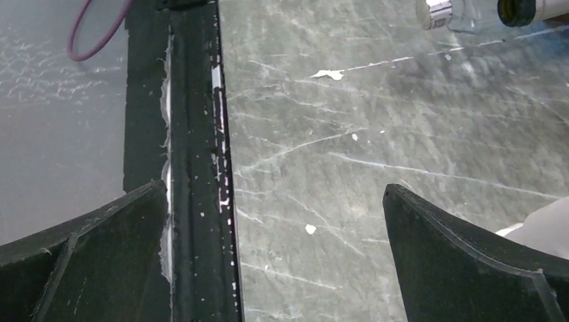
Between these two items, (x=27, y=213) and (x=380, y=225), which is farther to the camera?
(x=27, y=213)

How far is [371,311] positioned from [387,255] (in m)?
0.051

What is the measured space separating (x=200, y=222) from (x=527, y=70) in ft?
1.249

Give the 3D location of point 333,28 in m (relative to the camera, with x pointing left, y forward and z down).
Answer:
(-0.059, 0.450, -0.161)

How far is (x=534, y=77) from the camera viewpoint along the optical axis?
390 millimetres

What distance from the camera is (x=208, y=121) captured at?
42.8 centimetres

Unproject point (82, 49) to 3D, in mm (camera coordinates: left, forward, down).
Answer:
(268, 491, -148)

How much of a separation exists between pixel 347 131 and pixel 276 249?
0.466 ft

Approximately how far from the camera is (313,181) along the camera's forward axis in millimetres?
385

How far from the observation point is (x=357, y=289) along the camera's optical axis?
343mm

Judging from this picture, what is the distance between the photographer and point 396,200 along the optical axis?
0.131 m

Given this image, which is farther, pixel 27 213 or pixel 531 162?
pixel 27 213

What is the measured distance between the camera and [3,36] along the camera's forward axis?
0.522 metres

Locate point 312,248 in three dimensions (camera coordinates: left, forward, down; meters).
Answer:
(-0.026, 0.361, 0.083)

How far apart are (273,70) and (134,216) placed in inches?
13.53

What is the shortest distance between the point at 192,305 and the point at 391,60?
0.331m

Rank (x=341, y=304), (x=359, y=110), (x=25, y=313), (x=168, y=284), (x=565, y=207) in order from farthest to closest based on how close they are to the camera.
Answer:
(x=359, y=110)
(x=168, y=284)
(x=341, y=304)
(x=565, y=207)
(x=25, y=313)

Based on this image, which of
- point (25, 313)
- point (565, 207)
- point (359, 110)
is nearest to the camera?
point (25, 313)

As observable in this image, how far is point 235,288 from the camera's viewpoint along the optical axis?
0.359 m

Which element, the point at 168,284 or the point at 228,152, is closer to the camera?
the point at 168,284

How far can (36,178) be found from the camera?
1.408 feet

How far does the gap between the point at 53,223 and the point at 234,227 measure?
0.200m

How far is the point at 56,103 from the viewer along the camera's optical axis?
46.4cm
